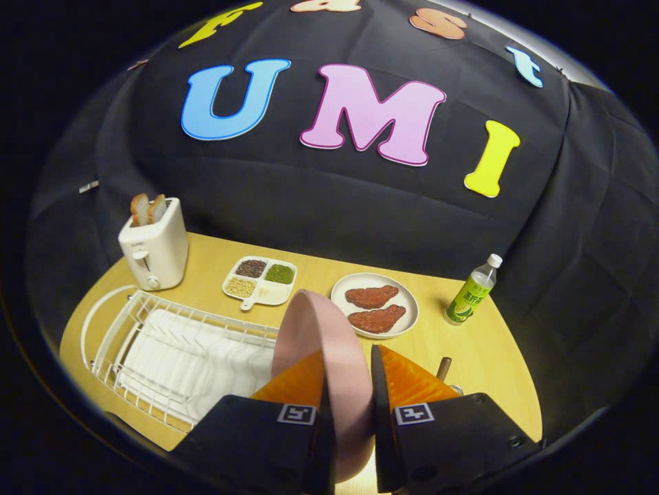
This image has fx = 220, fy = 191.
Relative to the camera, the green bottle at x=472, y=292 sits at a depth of 377 millimetres.
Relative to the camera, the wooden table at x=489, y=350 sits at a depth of 354 millimetres.
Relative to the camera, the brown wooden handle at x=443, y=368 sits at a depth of 203 millimetres.
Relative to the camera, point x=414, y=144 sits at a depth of 496 millimetres.
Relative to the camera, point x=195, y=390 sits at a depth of 233 millimetres.
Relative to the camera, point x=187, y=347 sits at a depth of 302 millimetres.
